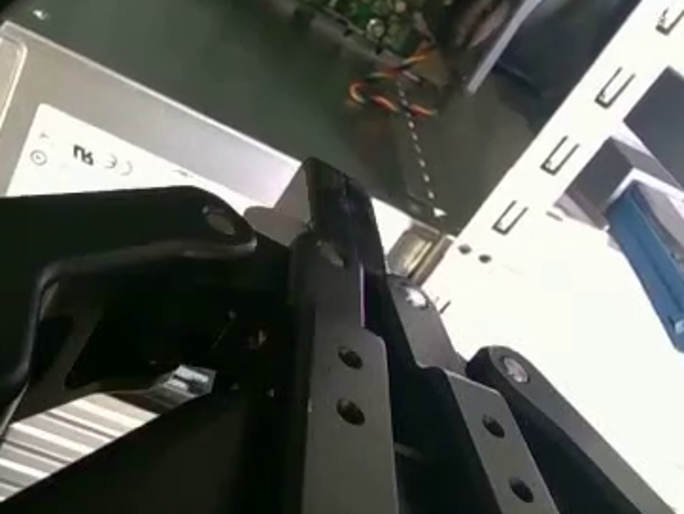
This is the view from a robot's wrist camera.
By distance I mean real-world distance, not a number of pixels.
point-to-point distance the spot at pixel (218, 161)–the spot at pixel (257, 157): 1.2 centimetres
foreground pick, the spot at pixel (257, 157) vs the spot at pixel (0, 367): the spot at pixel (0, 367)
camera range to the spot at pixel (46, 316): 8.5 centimetres
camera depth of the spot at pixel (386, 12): 33.2 centimetres
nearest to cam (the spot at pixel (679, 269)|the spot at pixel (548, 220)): the spot at pixel (679, 269)
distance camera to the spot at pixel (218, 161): 21.7 centimetres
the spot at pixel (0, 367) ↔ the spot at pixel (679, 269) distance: 29.8 centimetres
